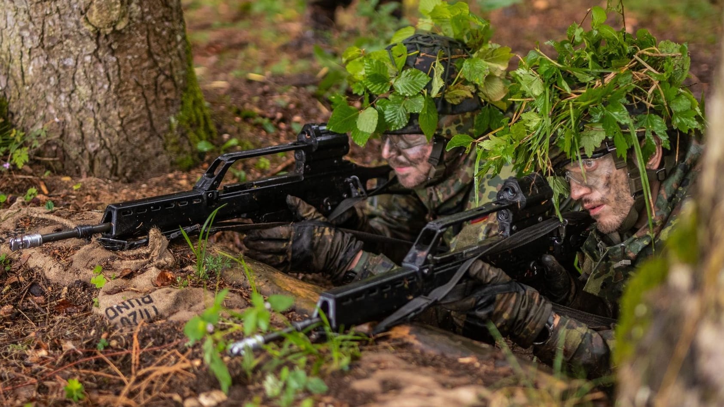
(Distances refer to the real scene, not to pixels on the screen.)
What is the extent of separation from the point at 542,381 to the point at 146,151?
11.2 feet

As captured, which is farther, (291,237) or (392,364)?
(291,237)

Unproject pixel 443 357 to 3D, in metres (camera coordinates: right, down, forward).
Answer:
(0.34, 0.65, 2.68)

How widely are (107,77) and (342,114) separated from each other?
68.6 inches

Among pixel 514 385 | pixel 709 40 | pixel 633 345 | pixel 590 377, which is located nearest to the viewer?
pixel 633 345

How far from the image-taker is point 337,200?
4641 millimetres

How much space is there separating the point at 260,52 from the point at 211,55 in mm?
623

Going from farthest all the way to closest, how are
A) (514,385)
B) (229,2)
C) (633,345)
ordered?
(229,2), (514,385), (633,345)

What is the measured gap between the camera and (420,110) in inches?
161

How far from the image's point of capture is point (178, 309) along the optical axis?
3111 mm

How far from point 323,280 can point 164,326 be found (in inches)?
76.7

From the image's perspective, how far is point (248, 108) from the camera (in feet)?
19.9

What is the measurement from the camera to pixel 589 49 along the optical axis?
140 inches

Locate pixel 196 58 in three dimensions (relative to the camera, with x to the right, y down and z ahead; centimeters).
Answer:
(-207, -181, 793)

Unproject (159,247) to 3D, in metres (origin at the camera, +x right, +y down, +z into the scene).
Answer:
(-1.13, 0.24, 3.56)

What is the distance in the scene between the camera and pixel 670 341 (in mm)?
1787

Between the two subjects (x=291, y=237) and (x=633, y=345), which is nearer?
(x=633, y=345)

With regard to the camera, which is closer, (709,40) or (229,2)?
(709,40)

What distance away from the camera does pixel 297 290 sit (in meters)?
3.45

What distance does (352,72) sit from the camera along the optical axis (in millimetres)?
4258

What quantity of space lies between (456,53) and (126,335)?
2.76 meters

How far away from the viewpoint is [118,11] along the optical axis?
4.39 metres

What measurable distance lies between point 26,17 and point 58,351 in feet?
8.50
